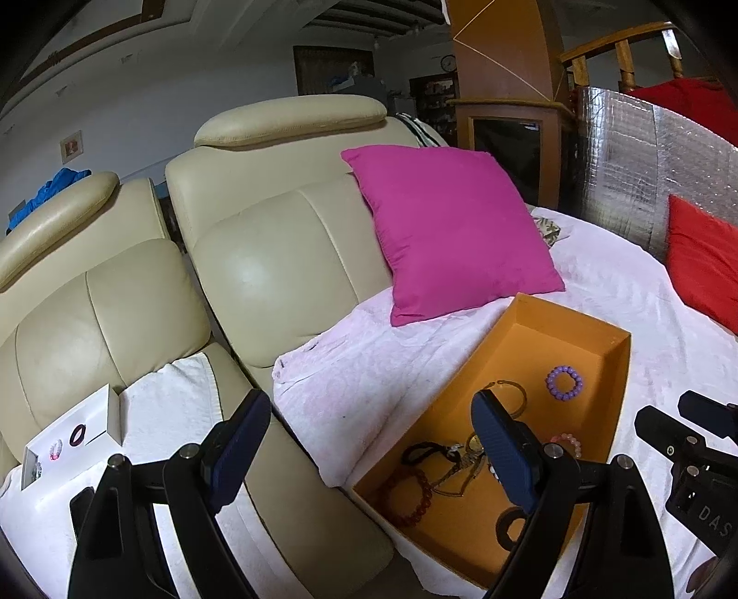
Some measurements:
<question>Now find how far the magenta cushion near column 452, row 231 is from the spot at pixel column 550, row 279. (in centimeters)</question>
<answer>25.0 centimeters</answer>
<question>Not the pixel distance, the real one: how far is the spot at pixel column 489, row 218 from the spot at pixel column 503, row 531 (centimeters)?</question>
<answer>49.4 centimeters</answer>
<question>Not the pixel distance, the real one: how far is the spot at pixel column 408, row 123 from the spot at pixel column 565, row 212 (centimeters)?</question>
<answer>66.8 centimeters</answer>
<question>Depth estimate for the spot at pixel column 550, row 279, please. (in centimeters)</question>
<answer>50.1 centimeters</answer>
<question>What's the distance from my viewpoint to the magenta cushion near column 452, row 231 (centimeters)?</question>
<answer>45.7 centimeters</answer>
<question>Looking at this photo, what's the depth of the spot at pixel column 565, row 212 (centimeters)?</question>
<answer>83.6 centimeters</answer>
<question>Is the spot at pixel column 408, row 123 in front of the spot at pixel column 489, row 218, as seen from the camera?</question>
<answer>no</answer>
